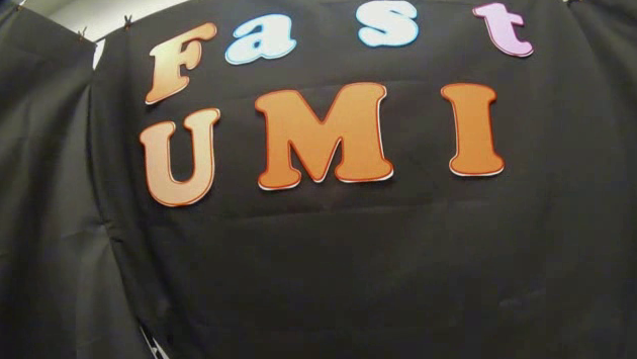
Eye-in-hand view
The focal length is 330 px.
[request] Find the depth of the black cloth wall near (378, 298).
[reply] 89.5 cm
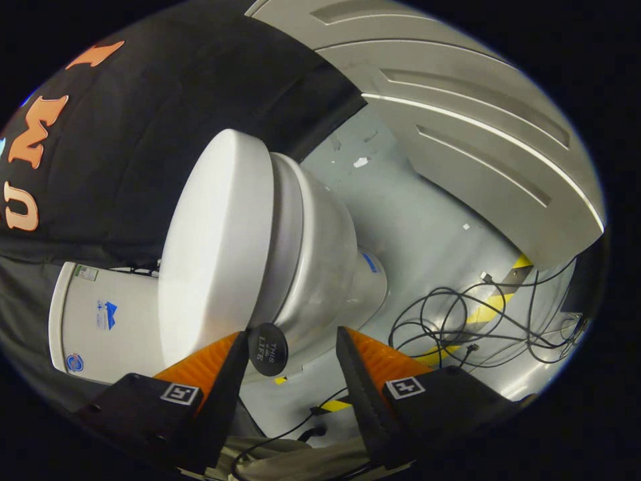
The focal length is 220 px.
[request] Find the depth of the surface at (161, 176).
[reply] 76.7 cm
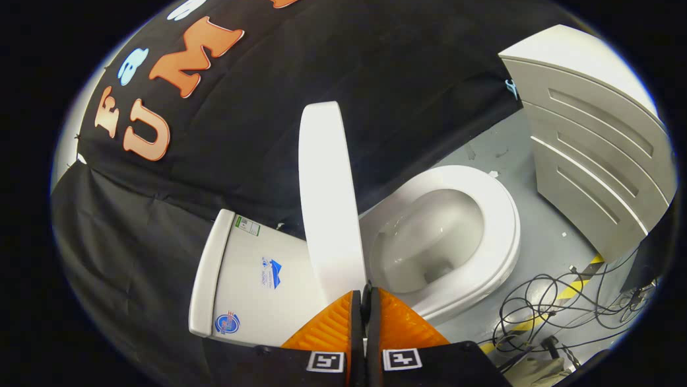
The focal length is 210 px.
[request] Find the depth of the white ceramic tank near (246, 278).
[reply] 41.6 cm
